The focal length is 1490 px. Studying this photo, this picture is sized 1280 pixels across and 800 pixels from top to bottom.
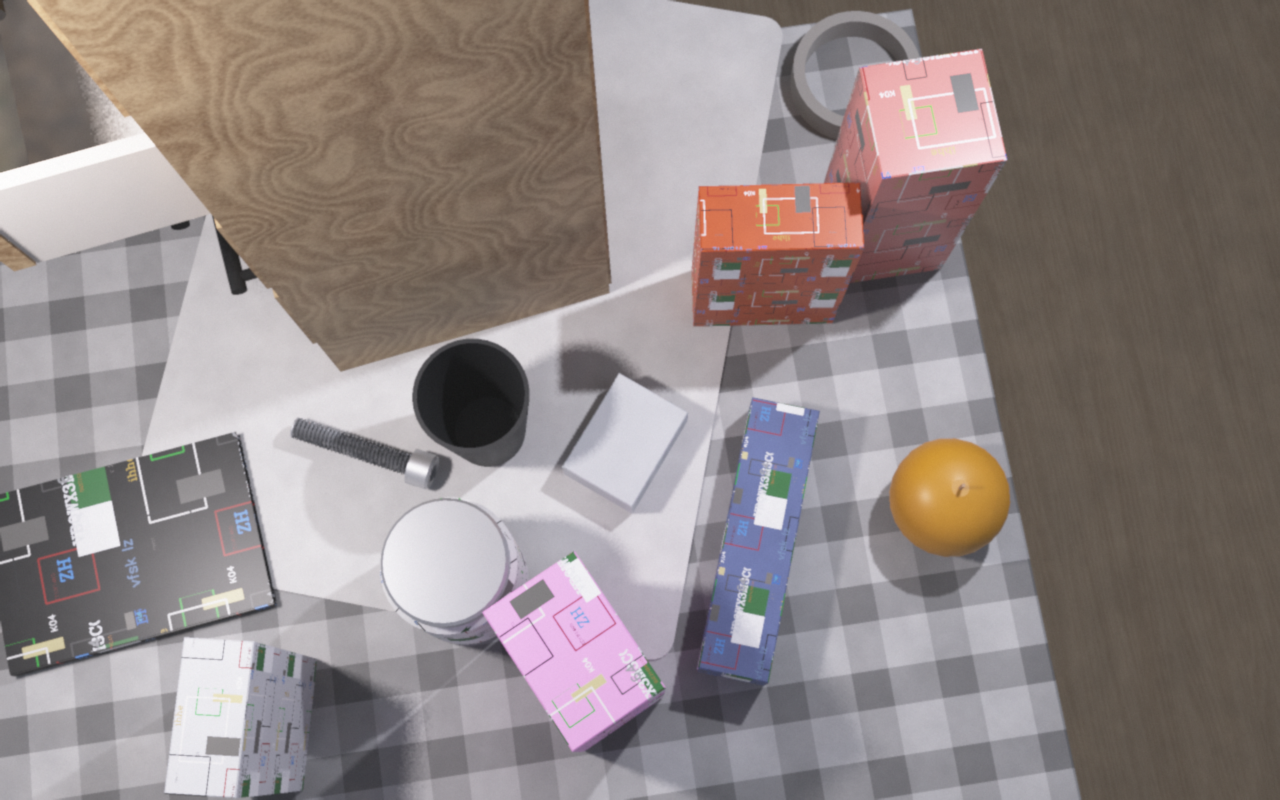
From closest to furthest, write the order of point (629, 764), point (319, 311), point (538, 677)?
point (538, 677) → point (319, 311) → point (629, 764)

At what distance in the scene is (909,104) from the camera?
2.877 ft

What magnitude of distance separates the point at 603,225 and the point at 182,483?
1.144 ft

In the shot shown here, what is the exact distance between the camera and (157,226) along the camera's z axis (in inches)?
31.07

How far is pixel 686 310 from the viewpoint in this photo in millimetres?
1060

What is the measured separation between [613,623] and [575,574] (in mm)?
36

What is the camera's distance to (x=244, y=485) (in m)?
1.022

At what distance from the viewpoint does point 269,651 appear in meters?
0.881

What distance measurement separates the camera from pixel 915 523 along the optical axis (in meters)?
0.969

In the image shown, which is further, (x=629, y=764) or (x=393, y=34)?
(x=629, y=764)

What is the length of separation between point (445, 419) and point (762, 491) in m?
0.219

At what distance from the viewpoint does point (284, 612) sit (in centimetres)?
101.5

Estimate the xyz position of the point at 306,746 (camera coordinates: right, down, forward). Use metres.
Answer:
(-0.221, 0.230, 0.990)

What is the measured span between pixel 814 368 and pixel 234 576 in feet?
1.390

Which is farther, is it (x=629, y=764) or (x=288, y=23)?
(x=629, y=764)

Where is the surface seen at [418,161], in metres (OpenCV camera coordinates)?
(-0.112, -0.121, 0.755)

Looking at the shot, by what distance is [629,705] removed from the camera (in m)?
0.850
